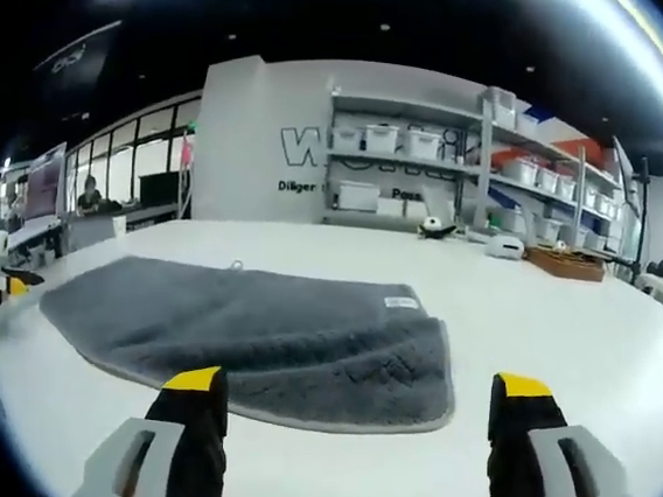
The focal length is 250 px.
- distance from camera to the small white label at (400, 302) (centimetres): 36.7
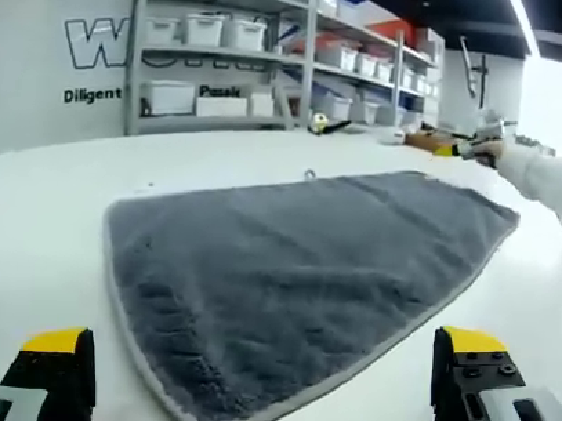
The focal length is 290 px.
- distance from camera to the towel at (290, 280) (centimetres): 23.5
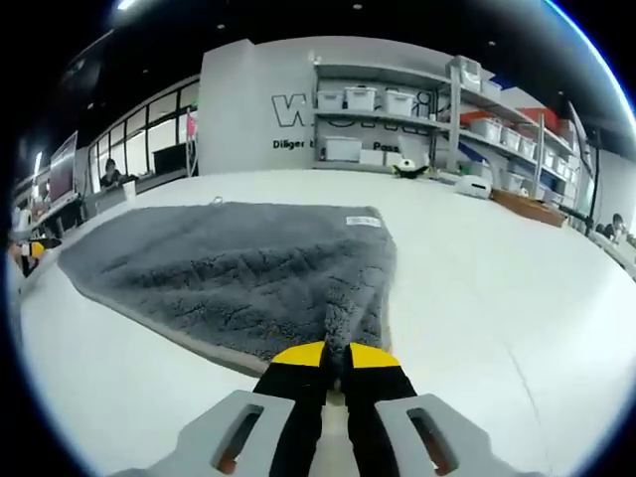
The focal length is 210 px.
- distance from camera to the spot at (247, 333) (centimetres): 12.0
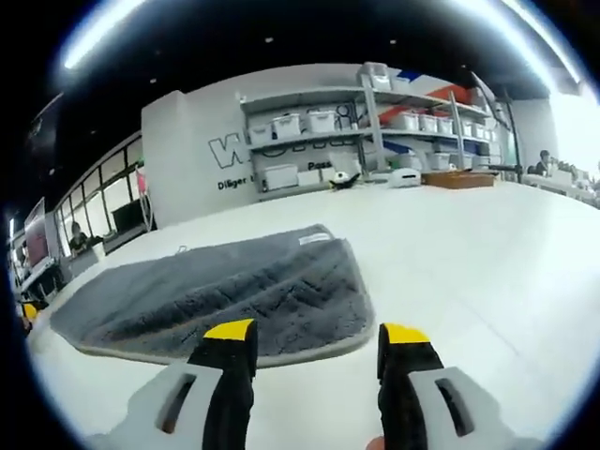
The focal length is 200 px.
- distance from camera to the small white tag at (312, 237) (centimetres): 34.8
